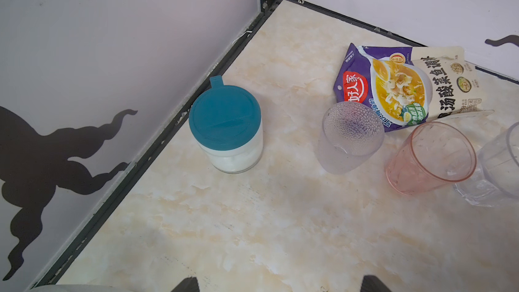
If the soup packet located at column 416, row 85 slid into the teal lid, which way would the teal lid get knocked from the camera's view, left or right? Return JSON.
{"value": "left"}
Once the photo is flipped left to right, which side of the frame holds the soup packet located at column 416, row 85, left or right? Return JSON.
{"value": "left"}
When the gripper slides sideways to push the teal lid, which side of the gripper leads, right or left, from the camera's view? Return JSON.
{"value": "left"}
